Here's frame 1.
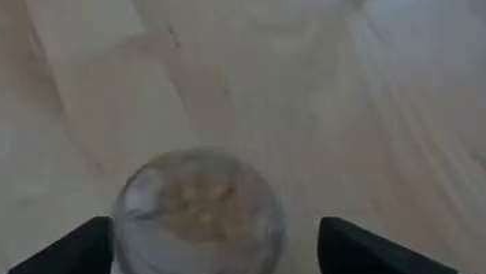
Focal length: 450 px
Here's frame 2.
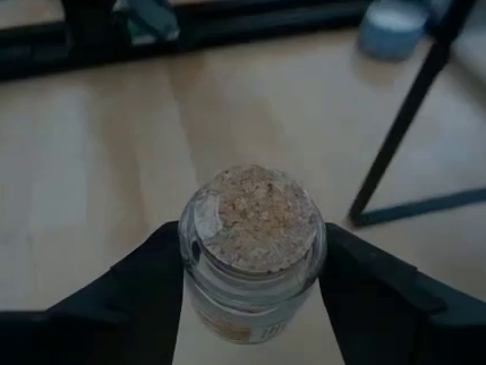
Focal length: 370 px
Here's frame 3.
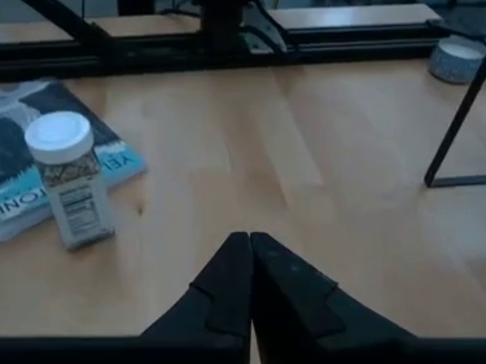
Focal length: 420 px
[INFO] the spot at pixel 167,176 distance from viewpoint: 41.1 centimeters
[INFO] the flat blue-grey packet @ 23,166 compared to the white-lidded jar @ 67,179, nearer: the white-lidded jar
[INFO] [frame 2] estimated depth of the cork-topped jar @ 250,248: 8.8 centimeters
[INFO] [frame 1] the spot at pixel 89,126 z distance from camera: 16.4 centimeters
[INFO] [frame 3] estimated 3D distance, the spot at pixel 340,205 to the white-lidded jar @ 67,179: 24.1 centimeters
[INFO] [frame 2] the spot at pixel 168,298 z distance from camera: 8.0 centimeters
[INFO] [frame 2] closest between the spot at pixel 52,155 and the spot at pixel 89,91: the spot at pixel 52,155
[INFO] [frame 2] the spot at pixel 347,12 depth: 42.6 centimeters
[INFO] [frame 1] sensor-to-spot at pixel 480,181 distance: 16.8 centimeters
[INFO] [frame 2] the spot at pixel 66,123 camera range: 32.3 centimeters
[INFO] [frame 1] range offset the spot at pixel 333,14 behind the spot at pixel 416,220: 4.0 centimeters
